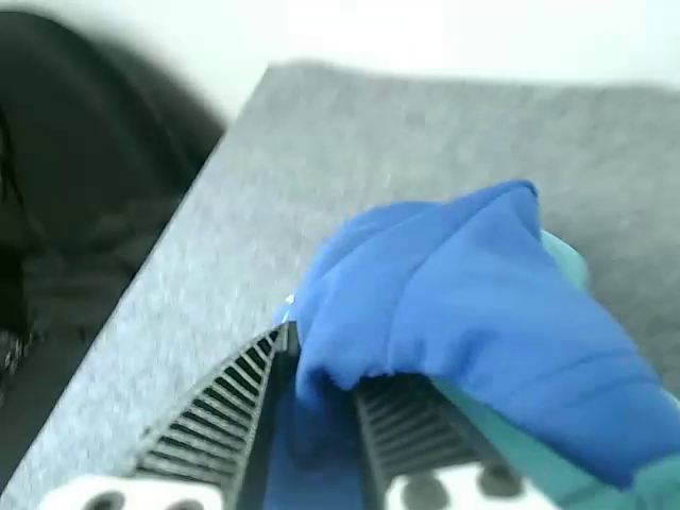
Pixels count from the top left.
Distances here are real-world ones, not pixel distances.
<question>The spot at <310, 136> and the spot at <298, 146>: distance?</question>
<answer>about 1.6 centimeters</answer>
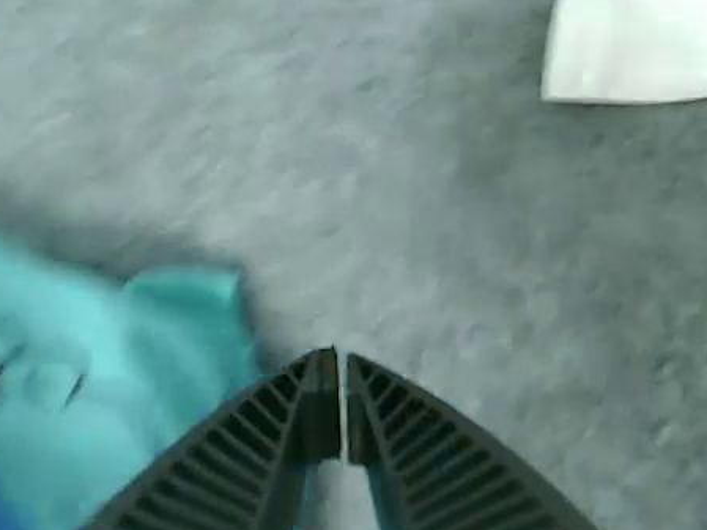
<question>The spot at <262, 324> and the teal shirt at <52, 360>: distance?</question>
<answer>about 7.2 centimeters</answer>
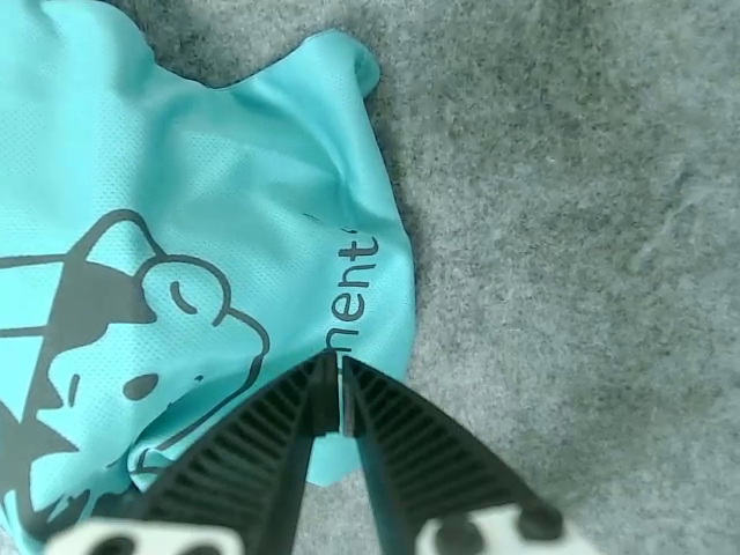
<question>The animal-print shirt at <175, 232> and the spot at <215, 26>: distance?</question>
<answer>about 10.2 centimeters</answer>
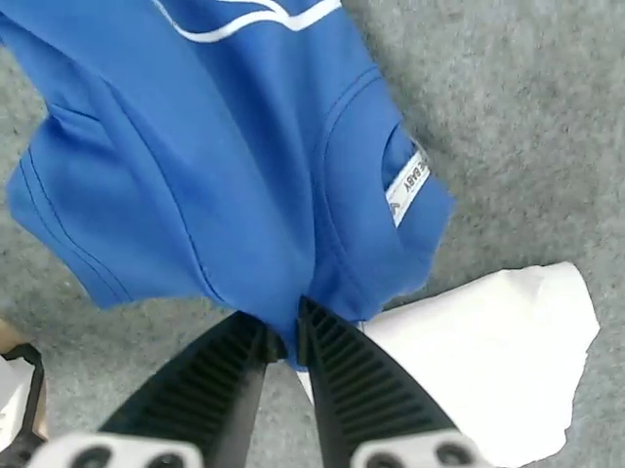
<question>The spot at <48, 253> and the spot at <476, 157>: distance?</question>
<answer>about 23.3 centimeters</answer>
